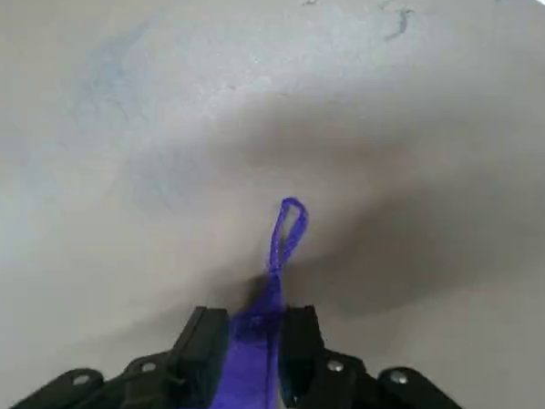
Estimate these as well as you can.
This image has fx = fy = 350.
### Find which of the purple towel at pixel (244, 378) and the table at pixel (184, 100) lies farther from the camera.
the purple towel

### Tell me the distance from the viewpoint to point (467, 32). Roughly is fine.
14 centimeters

### Camera distance of point (241, 150)? Roughly is fine.
16 centimeters

### Give the 3D distance separating the table at pixel (184, 100) and point (467, 32). Roughly is fine.
12 centimeters

### Point (473, 320) is how far from the camera? Roughly is fine.
17 centimeters

### Point (117, 256) is it farther from camera than point (252, 109)?
yes

